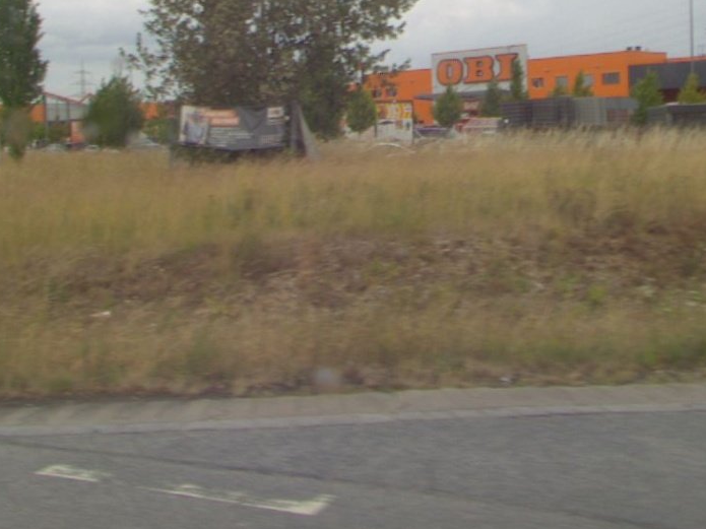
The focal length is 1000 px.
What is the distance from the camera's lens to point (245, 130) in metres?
23.0

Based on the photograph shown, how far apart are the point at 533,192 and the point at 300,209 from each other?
298 centimetres

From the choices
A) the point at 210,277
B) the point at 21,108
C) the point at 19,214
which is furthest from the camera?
the point at 21,108

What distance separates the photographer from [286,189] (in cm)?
1116

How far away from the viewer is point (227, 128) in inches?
914

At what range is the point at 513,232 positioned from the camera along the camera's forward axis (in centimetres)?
1107

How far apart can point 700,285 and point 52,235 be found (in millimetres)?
7077

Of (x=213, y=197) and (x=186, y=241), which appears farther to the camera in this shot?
(x=213, y=197)

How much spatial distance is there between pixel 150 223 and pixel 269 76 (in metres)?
11.4

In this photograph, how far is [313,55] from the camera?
2303 cm

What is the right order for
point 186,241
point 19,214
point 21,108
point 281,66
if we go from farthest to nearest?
point 21,108
point 281,66
point 19,214
point 186,241

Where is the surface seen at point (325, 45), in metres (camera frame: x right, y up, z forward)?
(-0.63, 4.92, 22.95)

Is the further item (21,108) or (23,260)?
(21,108)

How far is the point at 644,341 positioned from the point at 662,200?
417cm

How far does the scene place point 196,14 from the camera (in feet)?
76.9

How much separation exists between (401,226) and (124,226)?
3.23 m

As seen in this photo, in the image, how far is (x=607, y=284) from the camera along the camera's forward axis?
1026 cm

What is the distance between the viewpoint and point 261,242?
10347 millimetres

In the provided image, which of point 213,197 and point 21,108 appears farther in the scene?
point 21,108

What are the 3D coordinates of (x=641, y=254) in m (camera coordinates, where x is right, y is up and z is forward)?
(3.18, 0.11, 10.98)

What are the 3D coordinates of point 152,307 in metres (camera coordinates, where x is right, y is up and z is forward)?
(-1.87, -0.37, 9.47)

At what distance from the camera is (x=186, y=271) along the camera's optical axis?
10.2 m

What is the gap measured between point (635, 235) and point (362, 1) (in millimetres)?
13954
